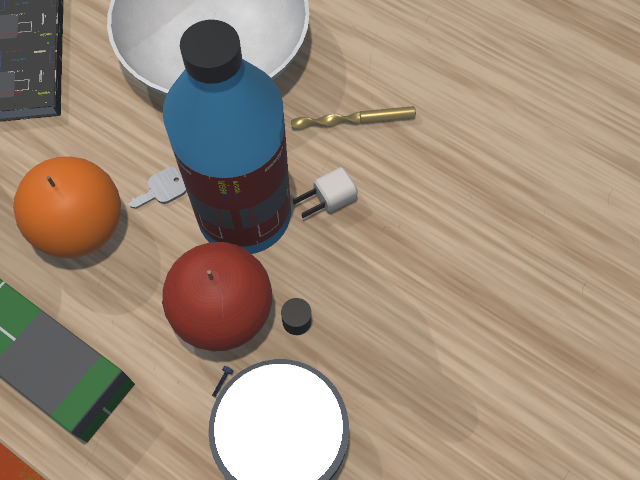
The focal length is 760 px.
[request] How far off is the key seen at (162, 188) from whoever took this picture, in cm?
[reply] 55.5
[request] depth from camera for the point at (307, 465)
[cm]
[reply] 44.4
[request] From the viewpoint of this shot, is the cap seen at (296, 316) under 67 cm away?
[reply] yes
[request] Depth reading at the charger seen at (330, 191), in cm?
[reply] 53.5
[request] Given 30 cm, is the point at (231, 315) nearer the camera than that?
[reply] no
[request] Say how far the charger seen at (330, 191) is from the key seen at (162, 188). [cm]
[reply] 12.4
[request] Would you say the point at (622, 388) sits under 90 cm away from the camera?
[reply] yes
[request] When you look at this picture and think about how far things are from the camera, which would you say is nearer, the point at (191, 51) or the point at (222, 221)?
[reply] point at (191, 51)
